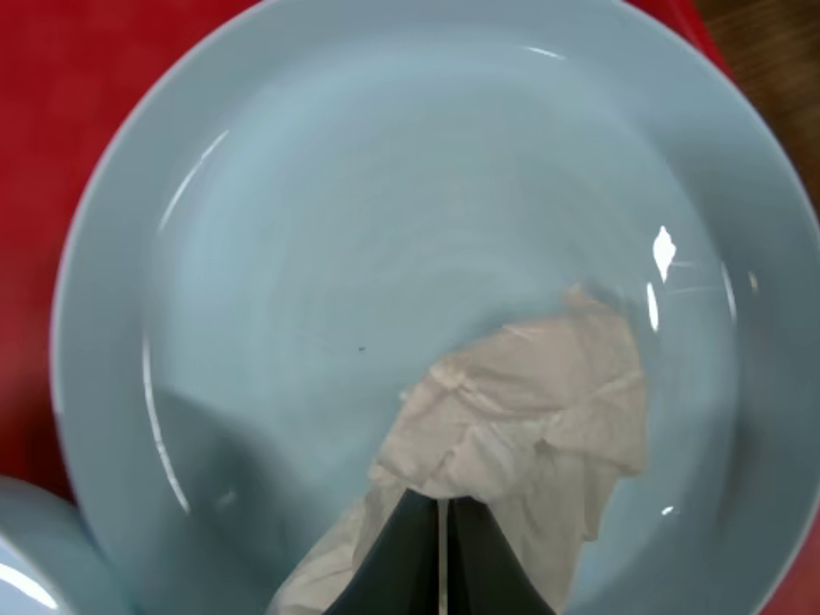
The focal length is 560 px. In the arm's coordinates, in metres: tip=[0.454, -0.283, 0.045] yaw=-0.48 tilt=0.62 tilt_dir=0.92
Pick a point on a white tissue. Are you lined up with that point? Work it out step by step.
White tissue: at (518, 429)
Going straight down, the gripper lands at: (424, 472)
Offset right in the picture ~ 0.023 m
Offset up in the picture ~ 0.010 m
Picture right, in the arm's axes = (cos(yaw), sin(yaw)) = (cos(-0.48), sin(-0.48)) = (0.887, -0.462)
Picture up, in the arm's axes = (-sin(yaw), cos(yaw)) = (0.462, 0.887)
Move = offset right * picture right + offset up * picture up = 0.023 * (0.887, -0.462) + 0.010 * (0.462, 0.887) = (0.025, -0.002) m
New position = tip + move = (0.454, -0.283) + (0.025, -0.002) = (0.479, -0.285) m
Length of the move = sqrt(0.025**2 + (-0.002)**2) = 0.025 m
Lined up (within 0.02 m)? 0.025 >= 0.02, so no
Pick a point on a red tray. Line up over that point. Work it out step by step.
Red tray: at (31, 70)
Going straight down, the gripper lands at: (424, 472)
Offset right in the picture ~ -0.102 m
Offset up in the picture ~ 0.098 m
Picture right, in the arm's axes = (cos(yaw), sin(yaw)) = (cos(-0.48), sin(-0.48)) = (0.887, -0.462)
Picture up, in the arm's axes = (-sin(yaw), cos(yaw)) = (0.462, 0.887)
Move = offset right * picture right + offset up * picture up = -0.102 * (0.887, -0.462) + 0.098 * (0.462, 0.887) = (-0.045, 0.134) m
New position = tip + move = (0.454, -0.283) + (-0.045, 0.134) = (0.409, -0.149) m
Length of the move = sqrt((-0.045)**2 + 0.134**2) = 0.141 m
Lined up to begin with (within 0.02 m)? 0.141 >= 0.02, so no
